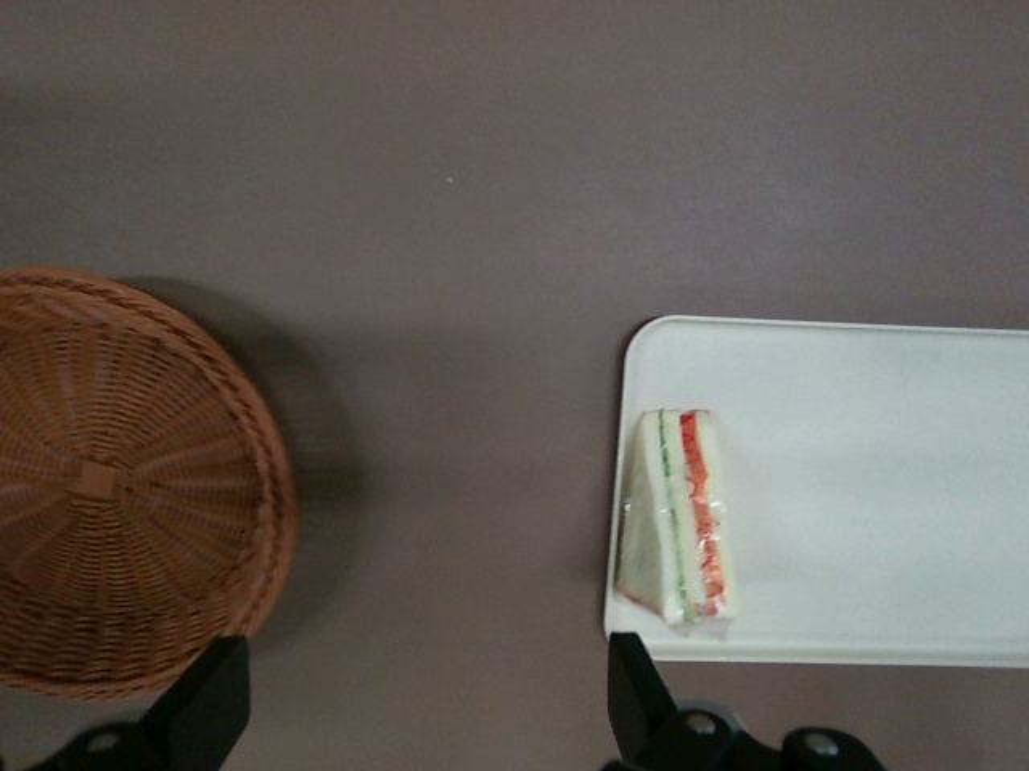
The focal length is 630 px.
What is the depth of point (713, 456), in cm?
42.8
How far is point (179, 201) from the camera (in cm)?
41.8
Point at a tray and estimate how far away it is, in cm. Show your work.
Position in the image: (867, 484)
Endpoints: (815, 662), (822, 323)
Size in the image = √((822 - 815)² + (662 - 323)²) = 339 px
Actual size ≈ 26.6 cm
Depth = focal length × actual size / size in the image = 630 × 26.6 / 339 = 49.4 cm
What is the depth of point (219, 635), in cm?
42.5
